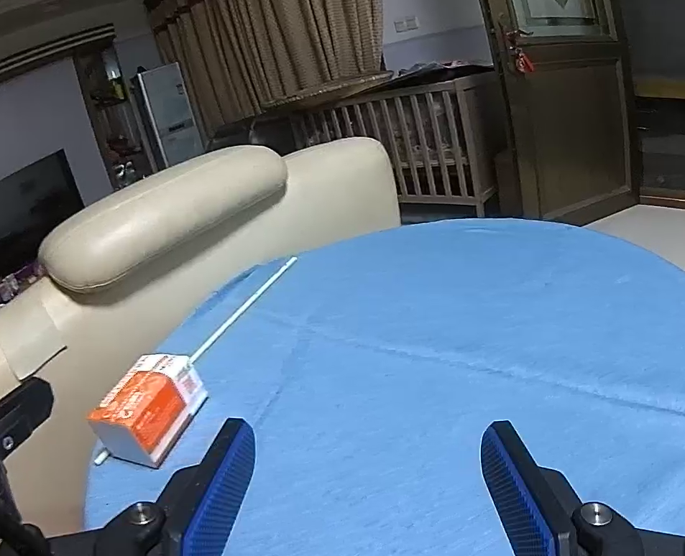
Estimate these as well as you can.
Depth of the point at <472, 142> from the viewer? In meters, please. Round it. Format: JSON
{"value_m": 2.18}
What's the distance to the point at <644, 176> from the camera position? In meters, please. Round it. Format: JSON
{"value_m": 2.37}
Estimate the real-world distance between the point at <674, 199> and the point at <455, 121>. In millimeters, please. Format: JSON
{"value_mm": 1506}
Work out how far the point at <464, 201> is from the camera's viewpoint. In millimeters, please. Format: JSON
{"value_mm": 2403}
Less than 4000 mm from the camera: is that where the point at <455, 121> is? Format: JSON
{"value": true}
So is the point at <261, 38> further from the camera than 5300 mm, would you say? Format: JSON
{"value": false}
